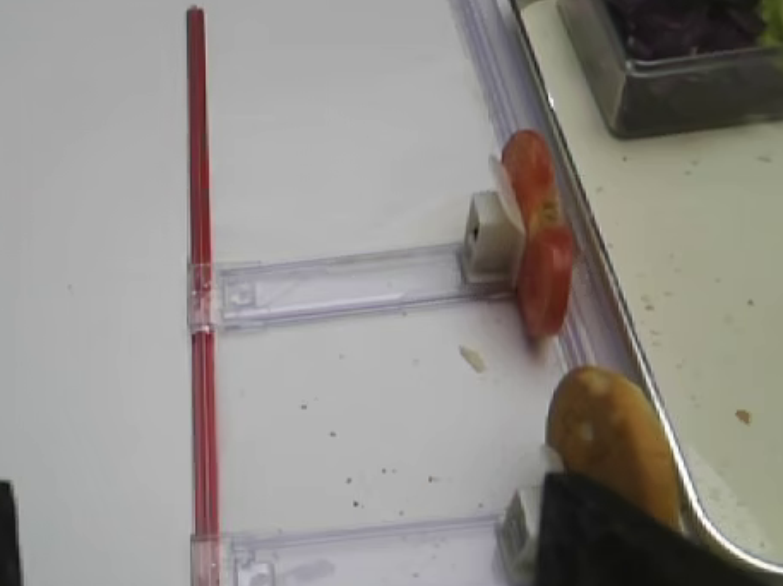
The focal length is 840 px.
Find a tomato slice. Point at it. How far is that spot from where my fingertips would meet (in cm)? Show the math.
Where the fingertips would meet: pixel (279, 534), depth ≈ 12.1 cm
Tomato slice: pixel (542, 290), depth ≈ 33.8 cm
Forward = object depth - fingertip depth = 33.8 - 12.1 = 21.7 cm
Right of the fingertips ≈ 10.7 cm
Down from the fingertips ≈ -4.8 cm
Straight-line distance = √(forward² + right² + down²) = √(21.7² + 10.7² + (-4.8)²) = 24.7 cm
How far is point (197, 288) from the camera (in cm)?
41.1
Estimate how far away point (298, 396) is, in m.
0.374
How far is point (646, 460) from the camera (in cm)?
24.7
